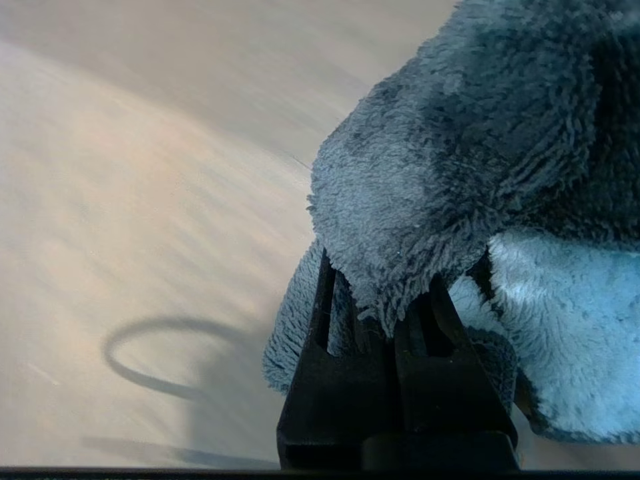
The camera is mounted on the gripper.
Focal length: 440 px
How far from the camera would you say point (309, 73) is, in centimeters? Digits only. 15.1
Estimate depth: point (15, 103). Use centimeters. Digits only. 21.4
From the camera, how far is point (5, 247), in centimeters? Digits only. 23.5
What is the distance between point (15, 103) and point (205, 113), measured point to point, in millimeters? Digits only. 113
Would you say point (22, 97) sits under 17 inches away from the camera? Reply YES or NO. YES.
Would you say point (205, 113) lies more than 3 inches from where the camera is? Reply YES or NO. YES.
